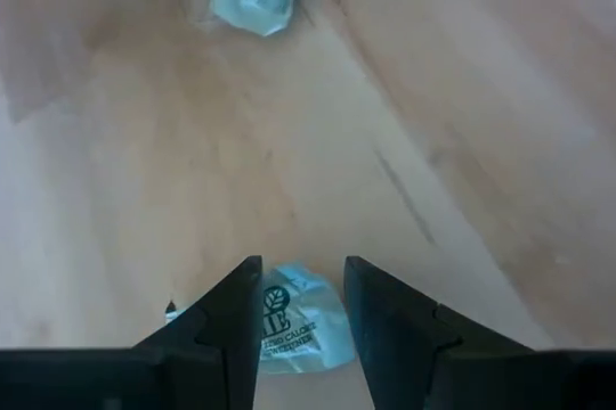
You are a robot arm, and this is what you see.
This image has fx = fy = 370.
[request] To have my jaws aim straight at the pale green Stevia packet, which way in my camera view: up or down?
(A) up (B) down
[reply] (B) down
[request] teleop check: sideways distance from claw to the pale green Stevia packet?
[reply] Left by 0.4 cm
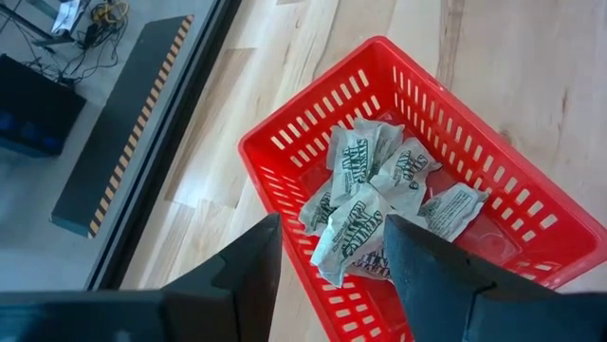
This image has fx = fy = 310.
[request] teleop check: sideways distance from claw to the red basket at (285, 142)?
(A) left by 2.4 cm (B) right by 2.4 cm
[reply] (A) left by 2.4 cm
